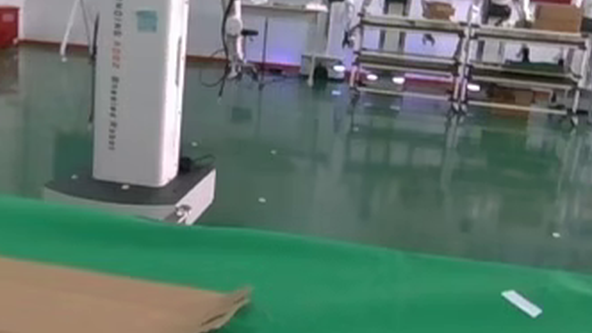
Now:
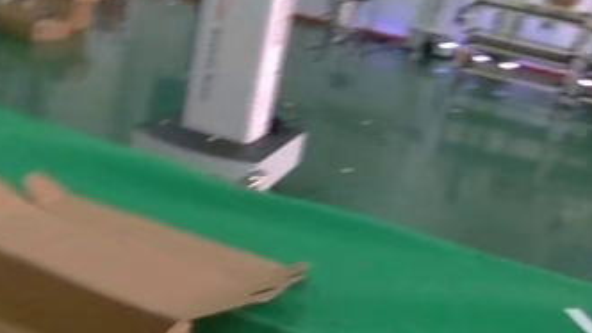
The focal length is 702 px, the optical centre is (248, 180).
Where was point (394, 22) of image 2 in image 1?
[285, 52]
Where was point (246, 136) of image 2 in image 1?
[160, 178]
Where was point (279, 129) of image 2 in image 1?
[190, 168]
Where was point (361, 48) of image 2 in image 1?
[258, 81]
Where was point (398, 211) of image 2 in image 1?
[318, 232]
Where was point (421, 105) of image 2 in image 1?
[324, 128]
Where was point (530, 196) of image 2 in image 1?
[439, 200]
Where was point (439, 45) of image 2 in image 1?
[333, 68]
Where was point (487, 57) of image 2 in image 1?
[378, 75]
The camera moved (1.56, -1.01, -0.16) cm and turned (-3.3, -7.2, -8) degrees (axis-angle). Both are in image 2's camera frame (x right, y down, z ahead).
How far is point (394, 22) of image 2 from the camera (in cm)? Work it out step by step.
Match in image 1: (285, 52)
Lens distortion: small
Without the rotation = (285, 52) rotated by (3.3, 7.2, 8) degrees = (396, 20)
Shift in x = 396 − 394 = 2 px, too small to triangulate
Estimated depth ≈ 635.6 cm
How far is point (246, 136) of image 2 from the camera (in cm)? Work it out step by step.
Match in image 1: (160, 178)
Lens distortion: small
Without the rotation = (160, 178) rotated by (3.3, 7.2, 8) degrees = (252, 132)
Shift in x = 252 − 246 = 6 px, too small to triangulate
Estimated depth ≈ 263.3 cm
